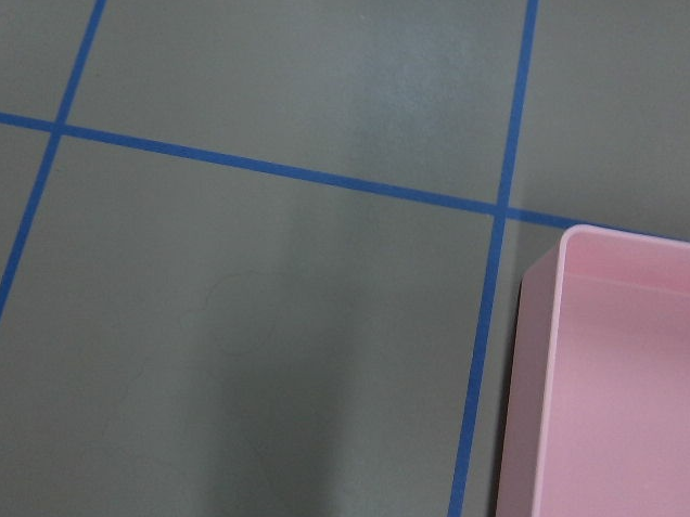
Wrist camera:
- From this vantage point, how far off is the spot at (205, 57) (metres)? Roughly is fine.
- 0.46 m
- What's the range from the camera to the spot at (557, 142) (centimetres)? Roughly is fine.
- 44 cm
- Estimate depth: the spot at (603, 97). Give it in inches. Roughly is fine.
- 18 in
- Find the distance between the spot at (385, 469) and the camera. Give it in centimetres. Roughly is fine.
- 40 cm
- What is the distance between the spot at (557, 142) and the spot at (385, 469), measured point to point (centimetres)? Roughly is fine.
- 31 cm
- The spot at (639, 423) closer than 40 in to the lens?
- yes
